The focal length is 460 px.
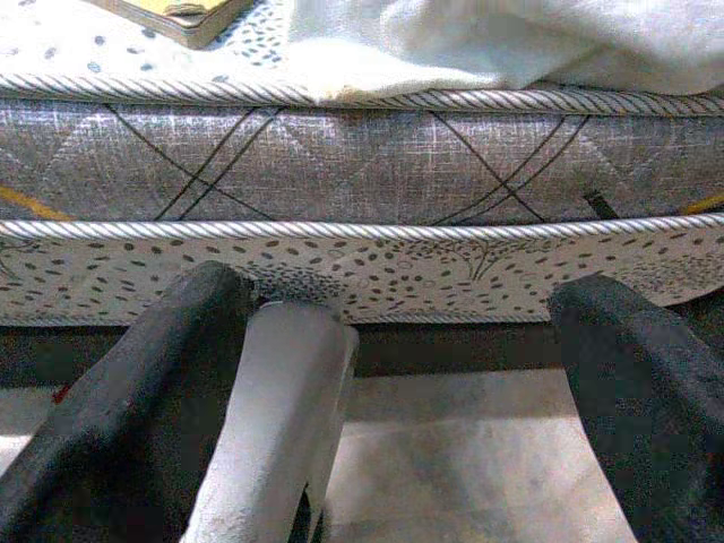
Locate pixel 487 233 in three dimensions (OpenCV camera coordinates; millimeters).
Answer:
(72, -20, 268)

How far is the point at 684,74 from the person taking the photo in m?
0.201

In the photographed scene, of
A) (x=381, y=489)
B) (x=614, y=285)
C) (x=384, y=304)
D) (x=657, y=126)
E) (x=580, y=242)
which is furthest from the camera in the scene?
(x=381, y=489)

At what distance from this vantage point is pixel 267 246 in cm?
26.9

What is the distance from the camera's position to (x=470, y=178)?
0.784 feet

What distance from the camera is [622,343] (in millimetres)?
74

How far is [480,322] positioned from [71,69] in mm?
352

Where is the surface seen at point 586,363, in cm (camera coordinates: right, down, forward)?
(4.2, 1.8, 8.7)

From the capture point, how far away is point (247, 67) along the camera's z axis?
204 mm

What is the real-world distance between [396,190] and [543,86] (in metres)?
0.087

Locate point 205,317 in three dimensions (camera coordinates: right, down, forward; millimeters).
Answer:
(-25, 8, 74)

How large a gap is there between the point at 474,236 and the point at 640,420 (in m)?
0.202

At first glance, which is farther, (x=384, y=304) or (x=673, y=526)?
(x=384, y=304)

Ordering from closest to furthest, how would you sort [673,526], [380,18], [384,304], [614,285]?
[673,526]
[614,285]
[380,18]
[384,304]

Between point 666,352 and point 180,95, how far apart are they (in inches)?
7.91

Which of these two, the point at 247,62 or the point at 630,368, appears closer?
the point at 630,368

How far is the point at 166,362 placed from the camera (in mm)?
64

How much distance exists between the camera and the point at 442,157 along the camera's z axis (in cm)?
22.7

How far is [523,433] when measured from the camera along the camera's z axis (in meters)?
0.538

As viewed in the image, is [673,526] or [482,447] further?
[482,447]

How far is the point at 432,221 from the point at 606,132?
0.100m

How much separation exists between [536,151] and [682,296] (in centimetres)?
28.0

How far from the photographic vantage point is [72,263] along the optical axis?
0.907ft
